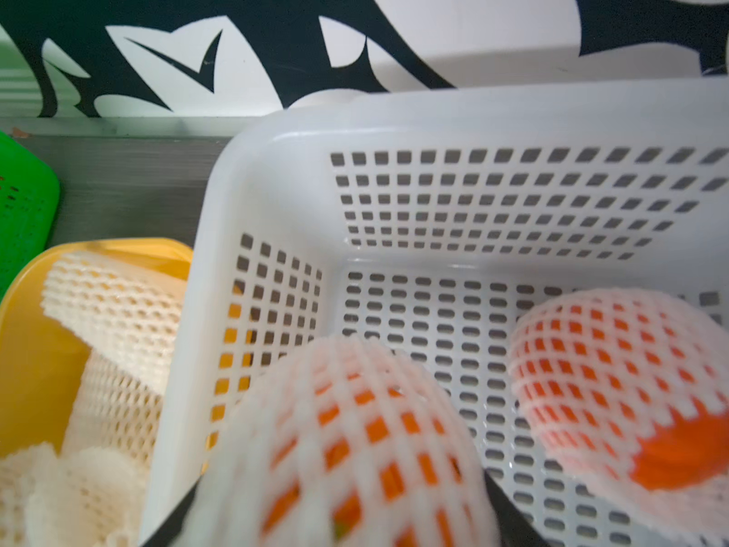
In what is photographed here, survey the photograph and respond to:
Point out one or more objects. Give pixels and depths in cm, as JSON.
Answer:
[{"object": "white basket", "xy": [494, 122], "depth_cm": 12.4}]

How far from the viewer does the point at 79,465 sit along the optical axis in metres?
0.171

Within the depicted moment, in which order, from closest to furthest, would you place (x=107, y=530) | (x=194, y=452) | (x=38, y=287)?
(x=194, y=452), (x=107, y=530), (x=38, y=287)

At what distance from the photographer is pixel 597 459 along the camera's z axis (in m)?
0.124

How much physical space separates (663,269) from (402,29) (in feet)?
0.668

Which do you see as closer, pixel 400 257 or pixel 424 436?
pixel 424 436

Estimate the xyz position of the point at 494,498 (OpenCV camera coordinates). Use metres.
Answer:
(0.027, 0.044, 0.066)

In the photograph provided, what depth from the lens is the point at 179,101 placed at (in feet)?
0.943

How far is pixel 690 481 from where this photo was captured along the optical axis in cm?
11.2

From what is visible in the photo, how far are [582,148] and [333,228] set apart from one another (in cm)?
12.4

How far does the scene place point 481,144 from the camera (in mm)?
130

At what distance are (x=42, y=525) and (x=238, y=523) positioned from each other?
0.189 metres

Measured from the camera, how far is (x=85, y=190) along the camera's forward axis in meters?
0.282

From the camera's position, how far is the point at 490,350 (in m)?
0.207

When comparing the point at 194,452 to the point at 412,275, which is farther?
the point at 412,275

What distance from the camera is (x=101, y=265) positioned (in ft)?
0.589

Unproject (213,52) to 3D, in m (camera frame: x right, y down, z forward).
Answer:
(-0.118, -0.161, 0.234)

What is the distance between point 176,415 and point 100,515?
100mm
